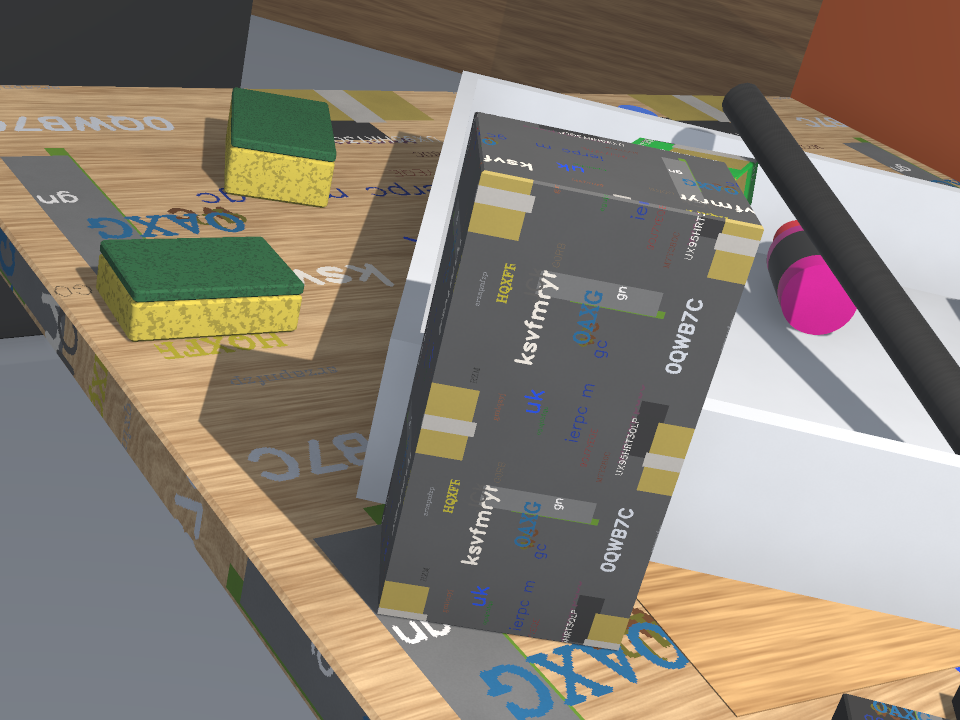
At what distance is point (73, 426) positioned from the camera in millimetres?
1970

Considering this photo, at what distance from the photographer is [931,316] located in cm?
86.9

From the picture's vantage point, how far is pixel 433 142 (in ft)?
3.161

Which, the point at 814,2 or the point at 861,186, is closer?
the point at 861,186

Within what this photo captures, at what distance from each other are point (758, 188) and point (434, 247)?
0.354 meters

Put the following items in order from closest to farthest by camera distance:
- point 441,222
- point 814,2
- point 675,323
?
point 675,323 < point 441,222 < point 814,2

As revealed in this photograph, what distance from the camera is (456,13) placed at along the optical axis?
13.247 feet

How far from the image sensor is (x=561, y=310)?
0.428 m

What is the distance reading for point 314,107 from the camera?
0.858 m

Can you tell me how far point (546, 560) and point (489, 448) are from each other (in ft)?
0.169

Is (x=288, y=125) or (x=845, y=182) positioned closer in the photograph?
(x=288, y=125)

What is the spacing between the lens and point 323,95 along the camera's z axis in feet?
3.290

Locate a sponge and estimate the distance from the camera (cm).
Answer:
(197, 287), 61.9 cm

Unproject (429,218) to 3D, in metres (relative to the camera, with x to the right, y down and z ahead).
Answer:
(-0.024, -0.067, 0.629)

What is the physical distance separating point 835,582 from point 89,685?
117.2cm

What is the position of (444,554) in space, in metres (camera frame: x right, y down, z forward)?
(-0.013, 0.069, 0.472)

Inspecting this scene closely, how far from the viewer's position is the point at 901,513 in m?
0.534
